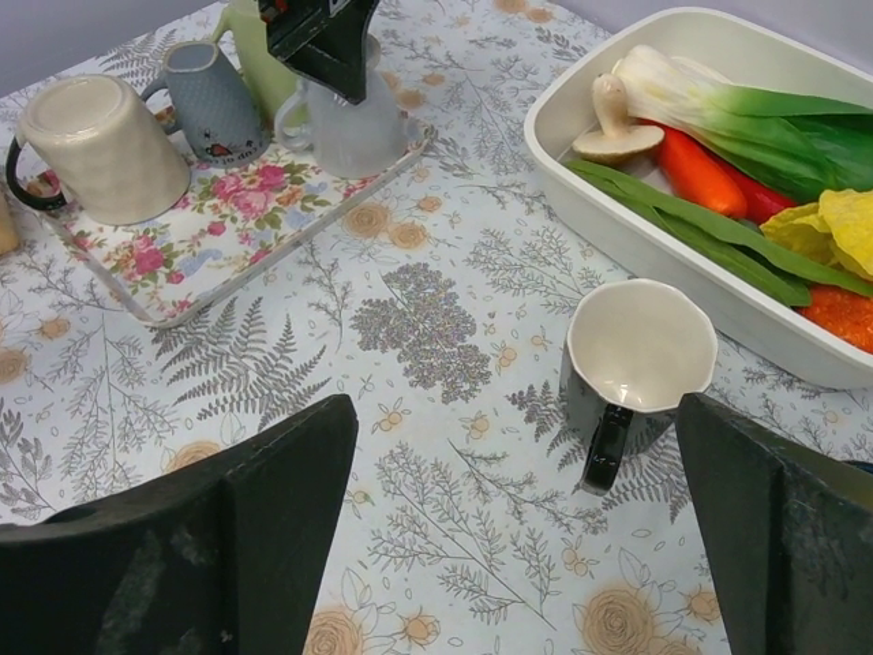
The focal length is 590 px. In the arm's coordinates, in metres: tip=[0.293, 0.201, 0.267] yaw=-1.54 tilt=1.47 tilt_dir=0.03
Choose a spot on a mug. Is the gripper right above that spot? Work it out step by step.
Mug: at (639, 354)
Spot straight below the gripper: (506, 595)
Gap right in the image: about 0.082 m
Gap up in the image: about 0.132 m
Image right, in the arm's axes = (cos(yaw), sin(yaw)) = (cos(-1.54), sin(-1.54)) = (0.031, -1.000)
Image up, in the arm's axes = (-sin(yaw), cos(yaw)) = (1.000, 0.031)
Move = gap right * image right + gap up * image up = 0.082 * (0.031, -1.000) + 0.132 * (1.000, 0.031) = (0.135, -0.078) m
Goal = tip + move = (0.293, 0.201) + (0.135, -0.078) = (0.428, 0.123) m
Length of the move = sqrt(0.135^2 + (-0.078)^2) = 0.156 m
Lined up (within 0.02 m)? 0.156 >= 0.02, so no
